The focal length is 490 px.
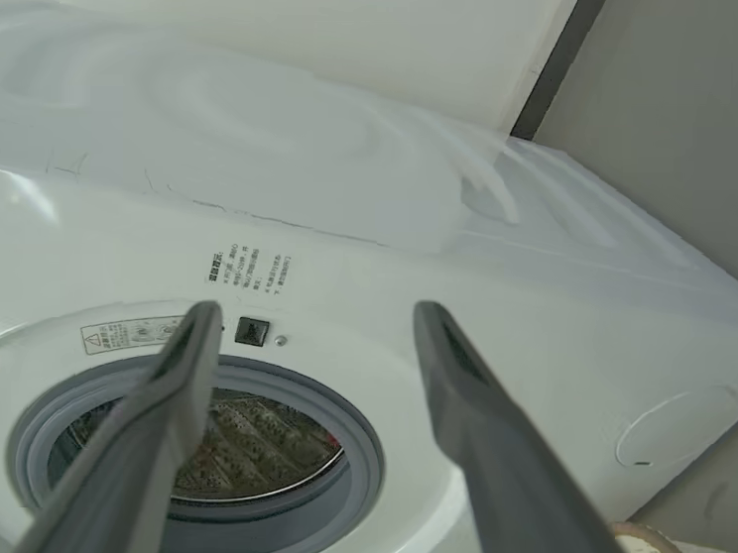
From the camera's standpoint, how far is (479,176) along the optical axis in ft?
1.795

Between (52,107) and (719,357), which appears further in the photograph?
(719,357)

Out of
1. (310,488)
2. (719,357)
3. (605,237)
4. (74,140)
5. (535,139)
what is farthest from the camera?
(535,139)

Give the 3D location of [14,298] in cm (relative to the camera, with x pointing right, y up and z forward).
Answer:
(-22.4, -1.4, 28.4)

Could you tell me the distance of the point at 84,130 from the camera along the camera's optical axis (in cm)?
30.1

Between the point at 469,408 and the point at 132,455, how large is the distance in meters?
0.054

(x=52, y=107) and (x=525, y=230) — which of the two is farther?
(x=525, y=230)

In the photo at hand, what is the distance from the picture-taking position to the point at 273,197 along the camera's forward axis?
31.4cm

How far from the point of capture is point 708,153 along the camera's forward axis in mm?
608

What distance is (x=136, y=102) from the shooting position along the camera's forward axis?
1.243 feet

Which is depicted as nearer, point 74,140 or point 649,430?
point 74,140

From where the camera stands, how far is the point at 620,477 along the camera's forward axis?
0.504 metres

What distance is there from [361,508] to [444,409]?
46.6 cm

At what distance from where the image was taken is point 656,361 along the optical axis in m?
0.413

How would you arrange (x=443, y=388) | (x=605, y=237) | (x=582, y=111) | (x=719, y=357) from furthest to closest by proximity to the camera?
1. (x=582, y=111)
2. (x=605, y=237)
3. (x=719, y=357)
4. (x=443, y=388)

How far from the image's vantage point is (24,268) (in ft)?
0.897

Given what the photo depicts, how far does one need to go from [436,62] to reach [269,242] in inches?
27.00

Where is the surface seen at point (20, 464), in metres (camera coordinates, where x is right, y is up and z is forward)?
(-0.306, -0.166, 0.390)

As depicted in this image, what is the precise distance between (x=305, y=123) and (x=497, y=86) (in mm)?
521

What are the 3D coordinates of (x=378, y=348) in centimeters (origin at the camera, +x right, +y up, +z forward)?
(0.6, -5.1, 35.3)

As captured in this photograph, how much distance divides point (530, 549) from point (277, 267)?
253 millimetres

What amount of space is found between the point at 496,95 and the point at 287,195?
695 mm

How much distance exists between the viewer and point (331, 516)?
522 millimetres
